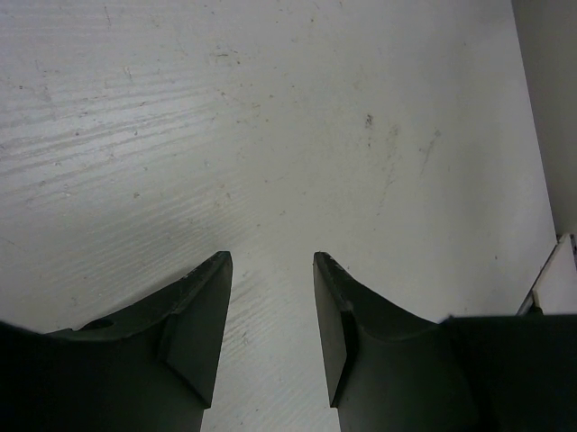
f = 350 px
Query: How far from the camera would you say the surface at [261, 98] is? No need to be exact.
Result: About 0.19 m.
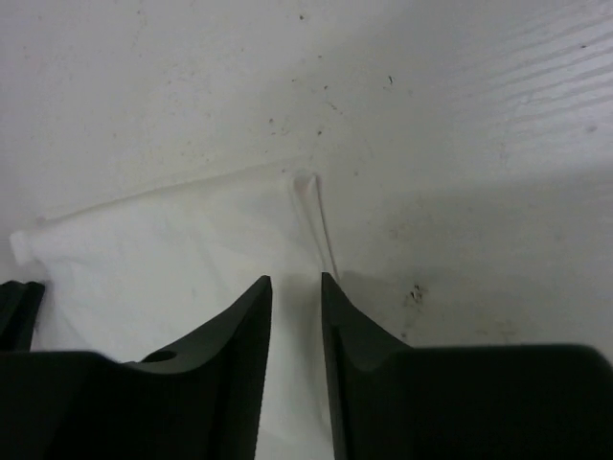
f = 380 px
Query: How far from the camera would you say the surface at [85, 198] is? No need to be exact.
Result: About 0.29 m.
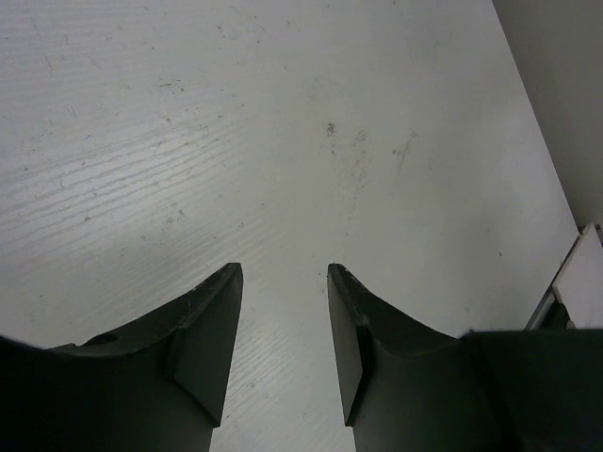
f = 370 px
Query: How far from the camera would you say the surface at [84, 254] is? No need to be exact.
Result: About 0.16 m.
